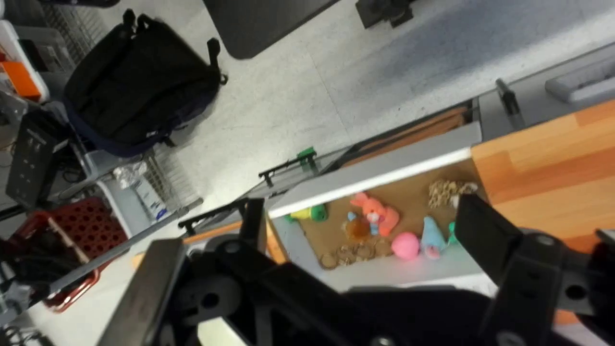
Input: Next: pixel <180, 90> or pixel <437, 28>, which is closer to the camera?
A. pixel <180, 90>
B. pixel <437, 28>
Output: B
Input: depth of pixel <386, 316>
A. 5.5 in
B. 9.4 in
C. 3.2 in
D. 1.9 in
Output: C
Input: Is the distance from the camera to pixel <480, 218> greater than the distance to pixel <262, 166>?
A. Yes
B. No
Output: B
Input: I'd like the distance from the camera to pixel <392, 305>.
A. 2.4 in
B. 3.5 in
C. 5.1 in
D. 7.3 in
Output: B
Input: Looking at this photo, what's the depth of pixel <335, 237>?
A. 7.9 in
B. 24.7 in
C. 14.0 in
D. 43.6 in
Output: B
